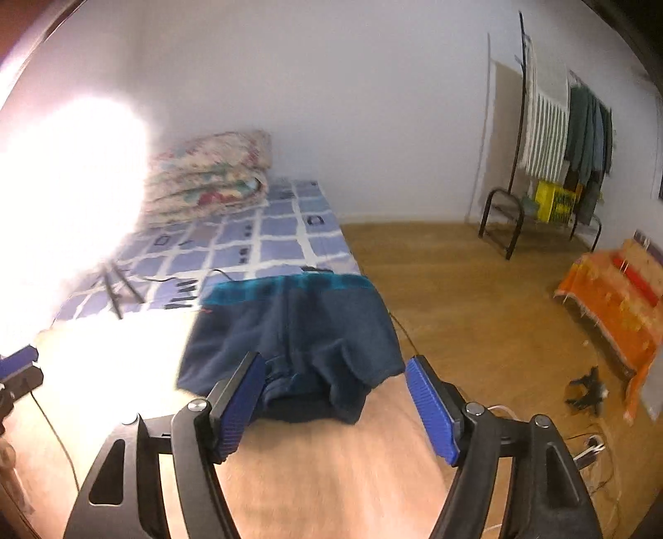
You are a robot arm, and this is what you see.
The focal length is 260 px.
(1) Any idea how far the fleece at (x=298, y=324) is from the folded quilt at (x=207, y=178)? A rough figure will do.
Solution: around 78 cm
(2) Work out whether the folded quilt at (x=207, y=178) or the fleece at (x=298, y=324) is the more distant one.
Solution: the folded quilt
(3) Is the spot at (x=323, y=198) more remote from the camera than the spot at (x=351, y=445)? (Y/N)
Solution: Y
(4) Tell me the distance from the camera to the spot at (x=157, y=233). A rough figure will do.
Solution: around 84 cm
(5) What is the distance between the camera and the spot at (x=325, y=217)? A rough figure will do.
Solution: around 87 cm
(6) The spot at (x=294, y=348) closer than 50 cm to the lens? (Y/N)
Solution: Y
(7) how far away is the spot at (x=418, y=144) from the camera in this shot
A rough figure will do.
Solution: around 131 cm
(8) Estimate how far from the lens the spot at (x=504, y=310) is. A rough figure will do.
Solution: around 91 cm
